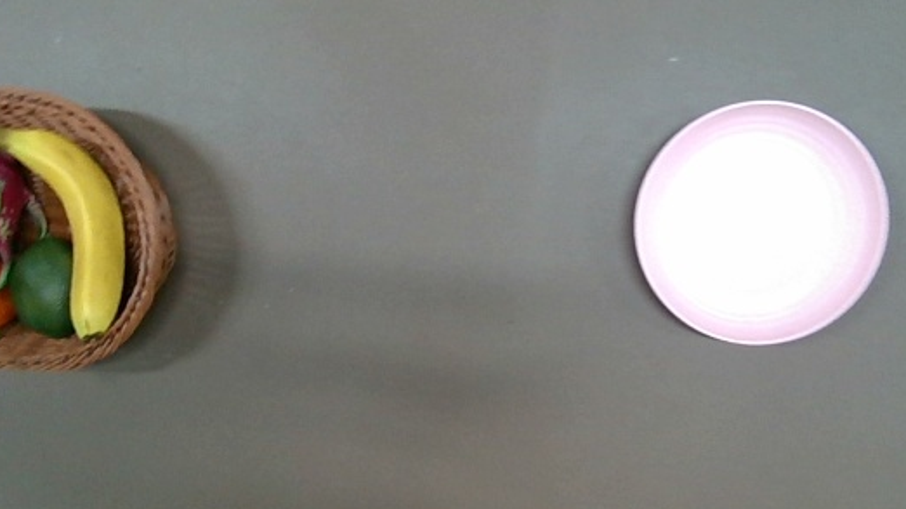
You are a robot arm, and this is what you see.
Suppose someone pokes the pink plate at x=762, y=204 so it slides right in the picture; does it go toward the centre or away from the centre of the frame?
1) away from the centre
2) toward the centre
1) away from the centre
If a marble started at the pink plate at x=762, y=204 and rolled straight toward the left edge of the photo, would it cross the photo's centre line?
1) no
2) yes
2) yes
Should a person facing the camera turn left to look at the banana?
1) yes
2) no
2) no
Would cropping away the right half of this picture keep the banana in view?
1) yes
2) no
1) yes
